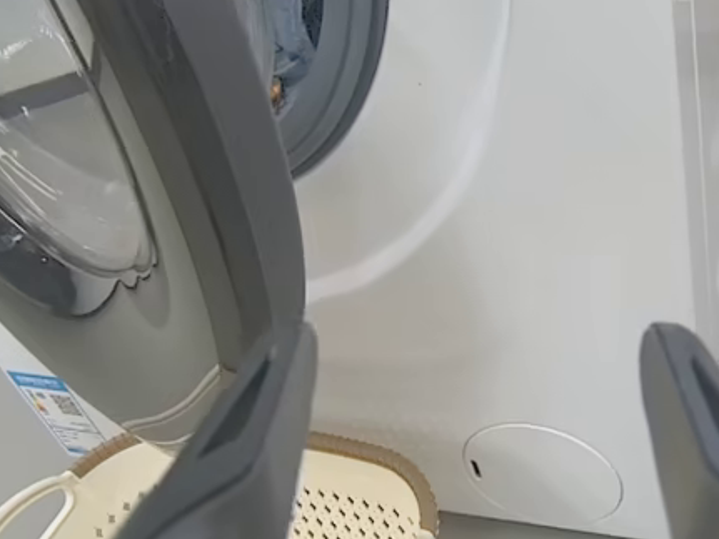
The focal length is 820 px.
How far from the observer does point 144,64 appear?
0.641 ft

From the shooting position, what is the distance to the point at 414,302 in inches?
18.21

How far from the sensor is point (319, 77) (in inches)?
15.97

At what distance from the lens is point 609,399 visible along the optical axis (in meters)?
0.448

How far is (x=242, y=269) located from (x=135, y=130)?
4.7 cm

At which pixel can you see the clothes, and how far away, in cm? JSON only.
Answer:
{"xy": [291, 0], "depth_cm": 49.3}

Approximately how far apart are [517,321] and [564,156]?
0.364ft

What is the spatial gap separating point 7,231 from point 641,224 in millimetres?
363

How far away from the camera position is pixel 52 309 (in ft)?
1.526

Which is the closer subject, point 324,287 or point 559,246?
point 559,246

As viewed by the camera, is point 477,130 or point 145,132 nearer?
point 145,132

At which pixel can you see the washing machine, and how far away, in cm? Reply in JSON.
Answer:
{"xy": [536, 164], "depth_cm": 37.0}

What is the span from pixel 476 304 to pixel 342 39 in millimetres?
158

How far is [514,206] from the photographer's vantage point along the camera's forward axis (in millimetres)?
390

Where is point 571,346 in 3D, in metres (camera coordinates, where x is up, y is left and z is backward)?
(-0.042, -0.113, -0.433)

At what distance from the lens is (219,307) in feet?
0.818

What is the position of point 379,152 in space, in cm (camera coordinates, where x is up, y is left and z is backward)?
(6.1, -1.0, -42.7)

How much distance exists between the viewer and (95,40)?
0.200 m

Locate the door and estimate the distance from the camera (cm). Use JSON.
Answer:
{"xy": [189, 39], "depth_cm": 19.5}
